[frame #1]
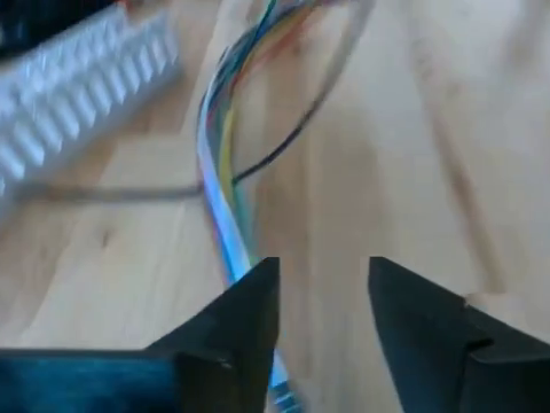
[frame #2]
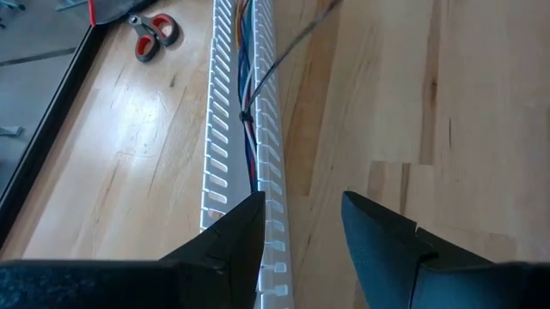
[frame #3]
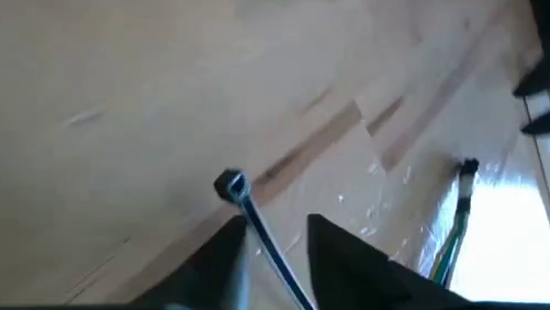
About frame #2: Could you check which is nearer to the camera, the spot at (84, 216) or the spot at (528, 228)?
The spot at (528, 228)
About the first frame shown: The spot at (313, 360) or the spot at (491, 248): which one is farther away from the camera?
The spot at (491, 248)
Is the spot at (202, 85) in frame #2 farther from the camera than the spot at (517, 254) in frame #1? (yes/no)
Yes
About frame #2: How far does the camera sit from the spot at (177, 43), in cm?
38 cm
